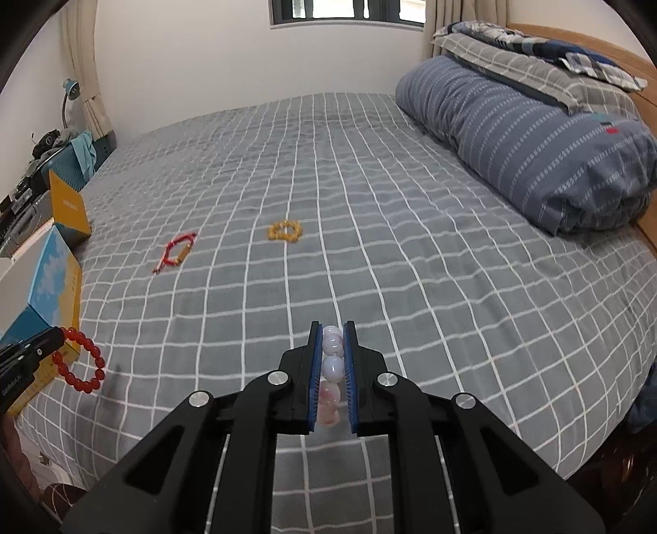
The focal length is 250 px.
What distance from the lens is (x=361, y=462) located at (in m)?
0.15

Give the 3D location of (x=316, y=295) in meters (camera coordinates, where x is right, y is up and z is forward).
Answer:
(-0.020, -0.031, 0.272)

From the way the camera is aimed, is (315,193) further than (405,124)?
No

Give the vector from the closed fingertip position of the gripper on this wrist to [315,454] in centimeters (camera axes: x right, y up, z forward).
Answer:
(-1.7, -10.9, 2.9)

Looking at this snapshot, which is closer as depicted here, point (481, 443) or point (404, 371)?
point (481, 443)

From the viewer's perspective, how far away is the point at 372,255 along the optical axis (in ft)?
1.02

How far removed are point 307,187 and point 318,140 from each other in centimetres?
30.8

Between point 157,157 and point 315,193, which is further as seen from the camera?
point 157,157

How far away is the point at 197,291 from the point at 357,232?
0.731ft

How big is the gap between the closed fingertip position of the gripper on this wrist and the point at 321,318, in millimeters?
126

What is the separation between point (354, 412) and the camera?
64 millimetres

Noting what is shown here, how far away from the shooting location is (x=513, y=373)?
0.19 metres

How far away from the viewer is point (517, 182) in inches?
13.18

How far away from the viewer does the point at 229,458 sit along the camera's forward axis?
0.131ft

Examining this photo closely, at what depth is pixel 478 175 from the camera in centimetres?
49.7

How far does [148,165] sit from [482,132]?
3.466 ft

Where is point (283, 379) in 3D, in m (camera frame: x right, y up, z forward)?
(-0.016, -0.034, 0.072)

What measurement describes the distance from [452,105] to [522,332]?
0.58 m

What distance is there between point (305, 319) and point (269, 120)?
0.85m

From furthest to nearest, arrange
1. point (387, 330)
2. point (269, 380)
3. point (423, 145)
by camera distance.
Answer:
1. point (423, 145)
2. point (387, 330)
3. point (269, 380)

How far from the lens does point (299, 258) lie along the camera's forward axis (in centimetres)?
31.3

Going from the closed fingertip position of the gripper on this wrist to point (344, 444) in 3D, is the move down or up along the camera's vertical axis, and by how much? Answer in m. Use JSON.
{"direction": "down", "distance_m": 0.103}

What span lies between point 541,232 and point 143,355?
58.8 cm

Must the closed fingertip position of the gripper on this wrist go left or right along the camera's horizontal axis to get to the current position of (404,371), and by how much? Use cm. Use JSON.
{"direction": "right", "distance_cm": 6.1}

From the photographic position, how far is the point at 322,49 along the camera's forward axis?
0.81 m

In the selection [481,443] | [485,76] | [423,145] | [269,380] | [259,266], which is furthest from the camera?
[423,145]

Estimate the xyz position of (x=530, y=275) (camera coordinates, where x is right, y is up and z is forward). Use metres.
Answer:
(0.263, -0.010, 0.267)
